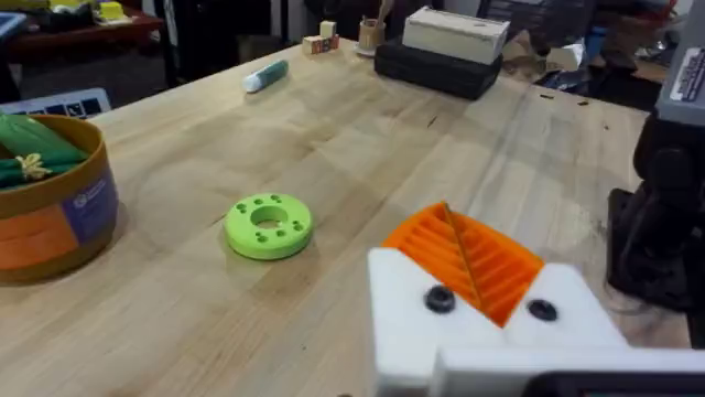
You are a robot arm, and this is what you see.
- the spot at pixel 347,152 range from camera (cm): 57.7
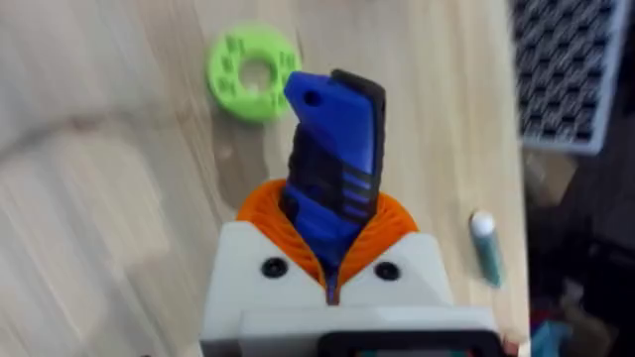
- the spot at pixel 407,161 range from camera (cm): 46.6
